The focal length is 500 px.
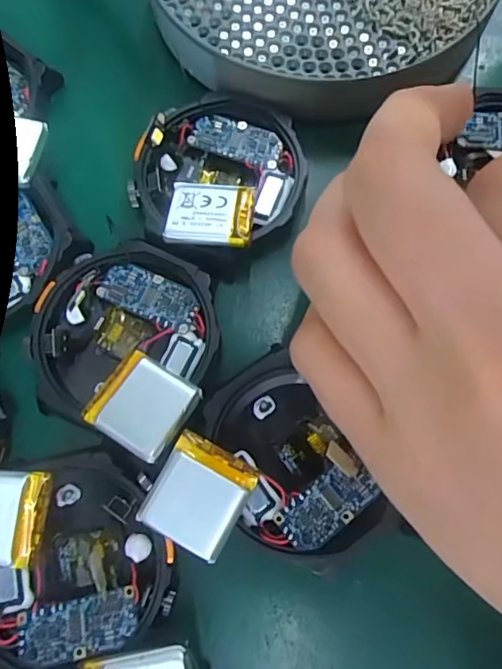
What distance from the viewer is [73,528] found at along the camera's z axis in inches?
4.98

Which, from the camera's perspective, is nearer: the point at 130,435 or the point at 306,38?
the point at 130,435

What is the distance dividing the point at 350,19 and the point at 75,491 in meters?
0.163

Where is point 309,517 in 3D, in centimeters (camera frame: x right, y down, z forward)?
(1.4, 4.4, 11.8)

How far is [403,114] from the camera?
0.329ft

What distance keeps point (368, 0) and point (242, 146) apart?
65 millimetres

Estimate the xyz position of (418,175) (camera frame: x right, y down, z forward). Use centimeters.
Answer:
(2.9, -2.7, 8.5)

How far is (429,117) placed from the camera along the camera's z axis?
0.333 feet

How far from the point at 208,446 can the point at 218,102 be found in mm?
101

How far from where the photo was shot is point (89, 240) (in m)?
0.148

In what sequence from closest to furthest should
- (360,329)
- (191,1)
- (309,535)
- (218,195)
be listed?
(360,329) → (309,535) → (218,195) → (191,1)

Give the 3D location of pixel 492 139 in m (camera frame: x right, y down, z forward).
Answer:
(0.071, -0.058, 0.146)

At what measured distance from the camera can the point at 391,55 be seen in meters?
0.154

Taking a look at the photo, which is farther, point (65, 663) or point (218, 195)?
point (218, 195)

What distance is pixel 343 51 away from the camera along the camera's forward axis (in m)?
0.154

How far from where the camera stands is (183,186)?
140 mm

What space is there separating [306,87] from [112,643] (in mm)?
150

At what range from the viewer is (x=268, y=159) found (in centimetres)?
14.7

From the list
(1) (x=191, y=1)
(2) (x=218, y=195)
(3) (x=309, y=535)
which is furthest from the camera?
(1) (x=191, y=1)

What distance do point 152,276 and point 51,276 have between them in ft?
0.090

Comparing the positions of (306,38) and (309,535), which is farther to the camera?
(306,38)

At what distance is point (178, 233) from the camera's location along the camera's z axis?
0.131 meters

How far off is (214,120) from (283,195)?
33 mm
